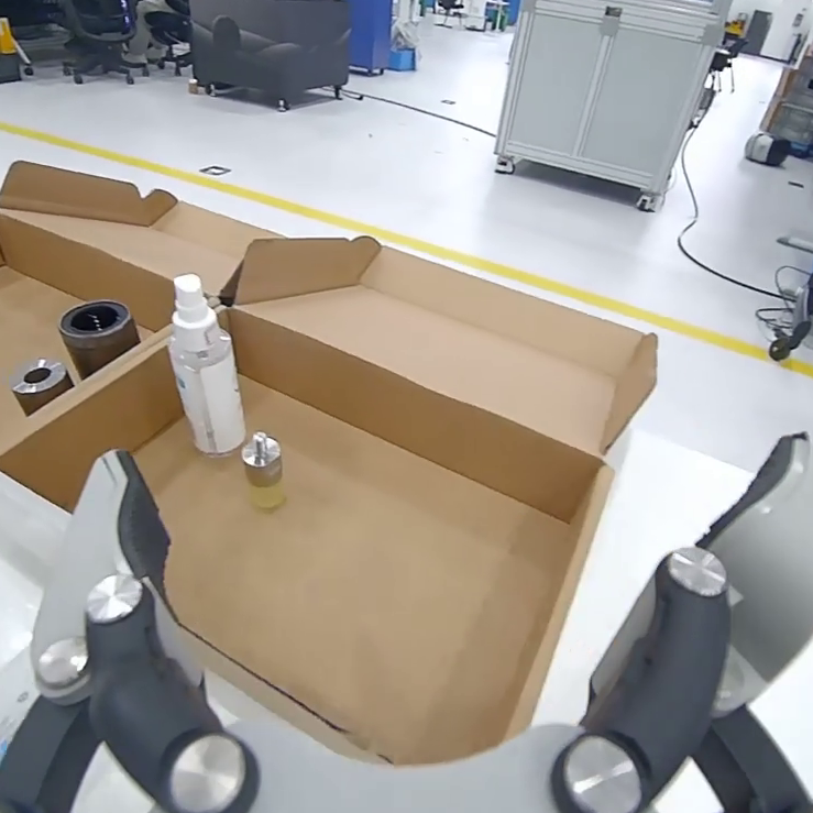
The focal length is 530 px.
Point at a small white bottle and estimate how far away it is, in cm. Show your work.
Position in the image: (205, 363)
Edges: (174, 370), (233, 360)
Span in pixels = sqrt((233 - 174)^2 + (370 - 360)^2) = 60 px
True span: about 3.8 cm
Depth = focal length * true span / span in pixels = 530 * 3.8 / 60 = 33.6 cm
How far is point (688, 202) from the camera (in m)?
3.001
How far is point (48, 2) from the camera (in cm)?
383.2
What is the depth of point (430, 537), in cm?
37.0
